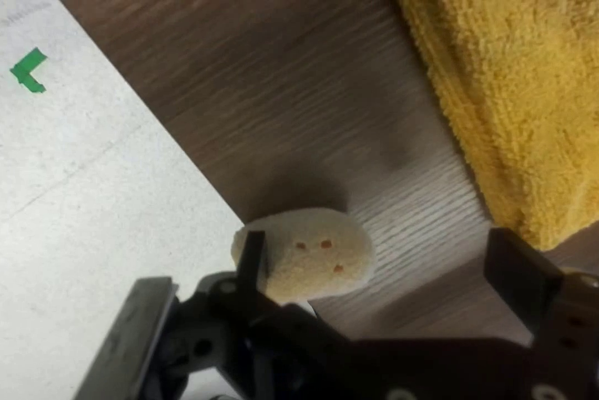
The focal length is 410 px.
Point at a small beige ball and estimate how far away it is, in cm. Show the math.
Location: (314, 255)
Opposite edges: (295, 209), (310, 300)
Size in the image = √((310 − 295)² + (300 − 209)²) = 92 px
Actual size ≈ 3.7 cm
Distance = focal length × actual size ÷ size in the image = 410 × 3.7 ÷ 92 = 16.5 cm
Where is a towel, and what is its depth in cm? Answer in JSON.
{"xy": [553, 111], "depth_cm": 17.1}
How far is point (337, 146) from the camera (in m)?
0.17
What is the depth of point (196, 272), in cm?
100.7
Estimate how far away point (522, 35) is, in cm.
15.1
